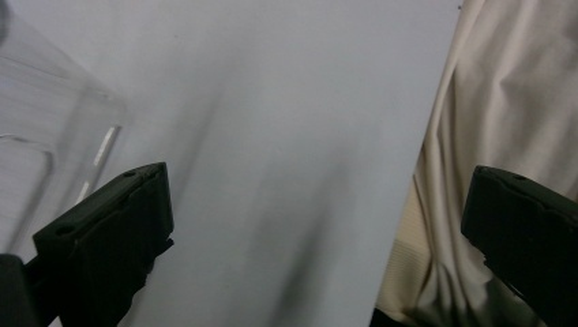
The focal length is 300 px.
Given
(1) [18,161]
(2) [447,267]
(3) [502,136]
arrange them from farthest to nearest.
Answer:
(2) [447,267], (3) [502,136], (1) [18,161]

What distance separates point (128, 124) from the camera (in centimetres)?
14.8

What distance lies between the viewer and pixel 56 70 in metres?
0.15

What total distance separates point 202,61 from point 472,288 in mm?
237

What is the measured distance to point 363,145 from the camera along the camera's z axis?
163 mm

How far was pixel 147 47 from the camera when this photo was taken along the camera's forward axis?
15.3cm

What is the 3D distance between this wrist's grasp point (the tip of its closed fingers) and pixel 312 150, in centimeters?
4.8

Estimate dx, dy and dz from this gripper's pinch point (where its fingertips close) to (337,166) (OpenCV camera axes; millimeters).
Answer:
(16, -5, 47)

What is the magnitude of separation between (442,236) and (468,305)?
0.205 feet

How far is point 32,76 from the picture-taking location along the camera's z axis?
14.4cm

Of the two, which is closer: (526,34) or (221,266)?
(221,266)

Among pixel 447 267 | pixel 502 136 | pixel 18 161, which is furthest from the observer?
pixel 447 267

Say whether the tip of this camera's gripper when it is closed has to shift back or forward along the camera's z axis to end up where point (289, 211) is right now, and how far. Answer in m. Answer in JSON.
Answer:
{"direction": "forward", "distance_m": 0.042}

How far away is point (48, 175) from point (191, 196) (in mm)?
68

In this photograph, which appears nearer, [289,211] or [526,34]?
[289,211]

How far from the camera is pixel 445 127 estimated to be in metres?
0.21

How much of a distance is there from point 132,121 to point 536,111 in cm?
23.4

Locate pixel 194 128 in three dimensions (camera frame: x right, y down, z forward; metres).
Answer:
(-0.048, -0.018, 0.152)

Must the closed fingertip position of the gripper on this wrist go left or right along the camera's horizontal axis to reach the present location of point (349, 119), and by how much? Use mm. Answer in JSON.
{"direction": "right", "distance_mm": 24}

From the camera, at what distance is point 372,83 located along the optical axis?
6.59 inches

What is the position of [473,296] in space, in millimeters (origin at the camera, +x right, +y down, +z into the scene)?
(137, 98, 215)

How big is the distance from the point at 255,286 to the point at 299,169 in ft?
0.21

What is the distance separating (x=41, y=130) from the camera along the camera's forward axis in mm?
142

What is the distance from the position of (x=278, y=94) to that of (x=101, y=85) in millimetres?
90

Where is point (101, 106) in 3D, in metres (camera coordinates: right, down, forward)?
(-0.093, -0.028, 0.147)

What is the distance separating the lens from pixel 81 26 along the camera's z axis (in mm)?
150

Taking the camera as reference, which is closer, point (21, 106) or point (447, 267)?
point (21, 106)
